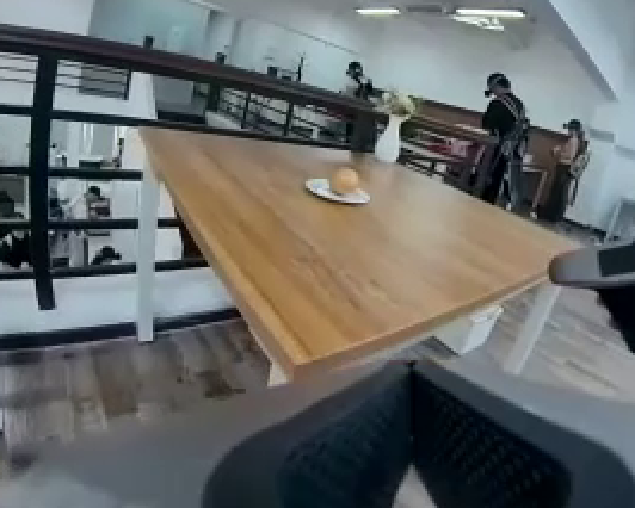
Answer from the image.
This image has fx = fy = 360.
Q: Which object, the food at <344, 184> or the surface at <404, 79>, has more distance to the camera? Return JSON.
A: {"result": "surface at <404, 79>"}
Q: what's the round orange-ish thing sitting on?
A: a white plate
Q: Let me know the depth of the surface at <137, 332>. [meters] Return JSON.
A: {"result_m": 1.32}
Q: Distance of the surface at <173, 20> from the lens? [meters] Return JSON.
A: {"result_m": 5.55}
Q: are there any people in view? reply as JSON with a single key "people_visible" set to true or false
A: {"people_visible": true}
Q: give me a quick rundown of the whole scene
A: A wooden table with white legs stands beside a dark railing on an upper level, with a plate holding a round orange-ish item and a white vase of flowers on it. A few people in dark clothing are in the background, some wearing harness-like straps or packs. The dark gripper shows at the bottom and right edge of the view.
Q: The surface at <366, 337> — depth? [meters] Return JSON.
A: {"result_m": 0.39}
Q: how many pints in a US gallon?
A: There are 8 US pints in a US gallon.
